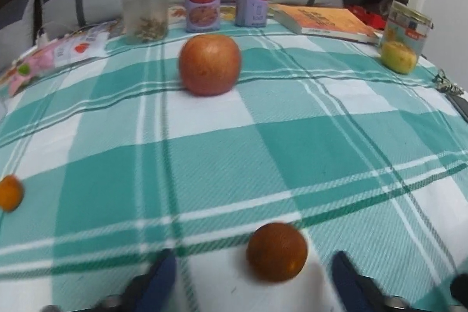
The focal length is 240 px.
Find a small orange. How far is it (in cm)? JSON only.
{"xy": [275, 248], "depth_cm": 10.7}
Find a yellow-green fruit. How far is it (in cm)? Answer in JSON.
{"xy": [399, 57], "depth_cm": 30.1}
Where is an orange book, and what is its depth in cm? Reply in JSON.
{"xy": [329, 22], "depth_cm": 39.7}
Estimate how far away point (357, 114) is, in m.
0.223
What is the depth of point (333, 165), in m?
0.177
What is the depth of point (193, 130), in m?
0.190
